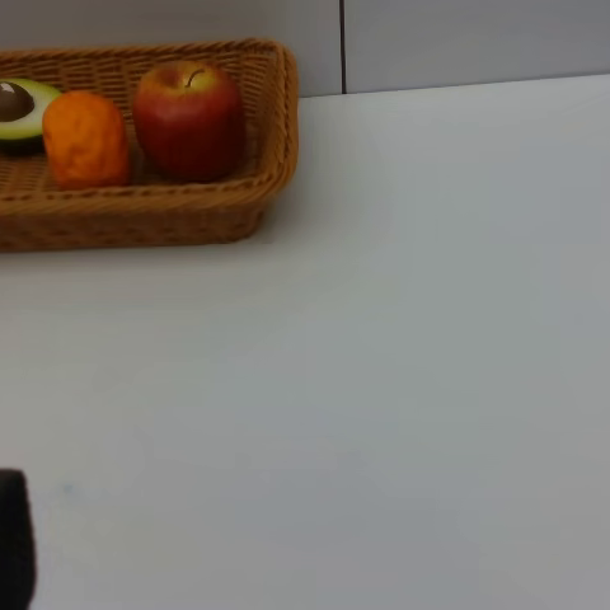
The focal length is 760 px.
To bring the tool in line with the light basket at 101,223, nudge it left.
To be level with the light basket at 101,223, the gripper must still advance 40 centimeters.
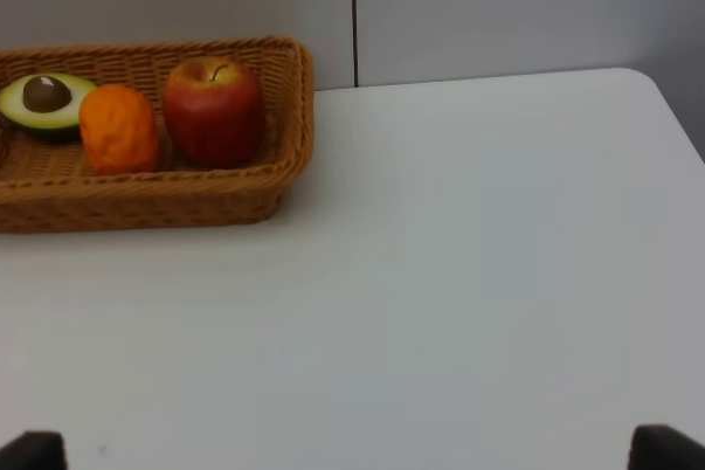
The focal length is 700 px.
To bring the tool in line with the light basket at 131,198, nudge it left.
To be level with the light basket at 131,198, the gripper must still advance 39 centimeters.
